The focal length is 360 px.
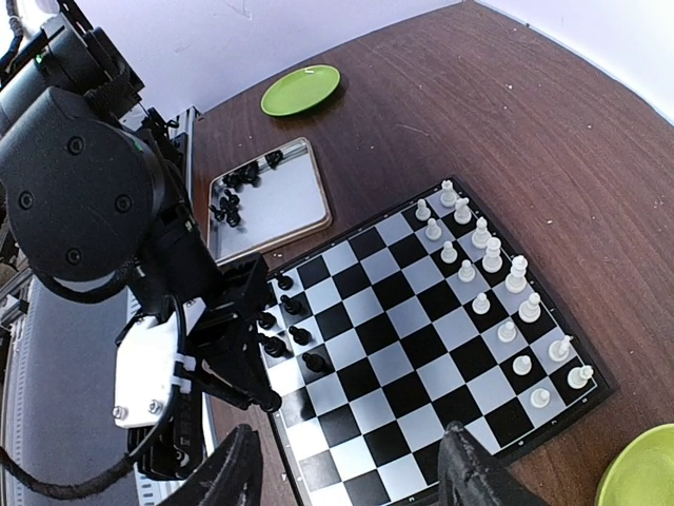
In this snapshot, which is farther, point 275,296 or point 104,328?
point 104,328

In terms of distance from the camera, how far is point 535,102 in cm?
42.9

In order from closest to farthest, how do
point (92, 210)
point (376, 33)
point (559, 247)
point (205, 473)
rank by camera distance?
1. point (205, 473)
2. point (92, 210)
3. point (559, 247)
4. point (376, 33)

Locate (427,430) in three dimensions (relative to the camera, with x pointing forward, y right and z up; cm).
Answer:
(25.9, 6.8, -14.5)

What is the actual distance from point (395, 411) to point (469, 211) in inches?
8.02

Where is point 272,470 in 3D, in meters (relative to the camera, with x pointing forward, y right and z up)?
(0.291, -0.067, -0.208)

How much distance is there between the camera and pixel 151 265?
0.175m

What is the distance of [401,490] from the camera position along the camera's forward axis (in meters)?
0.238

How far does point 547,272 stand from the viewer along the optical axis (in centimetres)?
30.9

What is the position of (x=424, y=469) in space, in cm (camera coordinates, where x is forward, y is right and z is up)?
(24.2, 6.5, -17.3)

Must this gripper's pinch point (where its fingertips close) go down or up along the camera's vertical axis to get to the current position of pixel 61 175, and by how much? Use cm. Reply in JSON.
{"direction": "up", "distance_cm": 8.0}

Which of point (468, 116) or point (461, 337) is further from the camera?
point (468, 116)

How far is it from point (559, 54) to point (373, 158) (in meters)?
0.398

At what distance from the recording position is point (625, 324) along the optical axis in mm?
256

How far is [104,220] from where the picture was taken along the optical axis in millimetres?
103

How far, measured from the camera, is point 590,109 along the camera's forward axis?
0.394 m

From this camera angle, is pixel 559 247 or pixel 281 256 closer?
pixel 559 247

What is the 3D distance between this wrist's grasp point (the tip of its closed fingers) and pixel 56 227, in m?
0.118

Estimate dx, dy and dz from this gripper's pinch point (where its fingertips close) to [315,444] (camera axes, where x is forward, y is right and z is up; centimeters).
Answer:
(18.7, -2.5, -11.3)

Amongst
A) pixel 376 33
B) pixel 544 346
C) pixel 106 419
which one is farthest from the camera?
pixel 376 33

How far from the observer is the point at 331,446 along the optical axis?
27.5 cm

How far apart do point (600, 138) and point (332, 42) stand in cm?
59.0

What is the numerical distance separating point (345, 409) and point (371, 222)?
196mm

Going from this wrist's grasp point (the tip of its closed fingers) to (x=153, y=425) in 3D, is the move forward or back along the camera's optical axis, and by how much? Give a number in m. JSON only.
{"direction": "forward", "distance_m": 0.040}

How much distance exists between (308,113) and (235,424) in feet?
1.560

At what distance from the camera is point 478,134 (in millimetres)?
428

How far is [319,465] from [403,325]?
5.73 inches
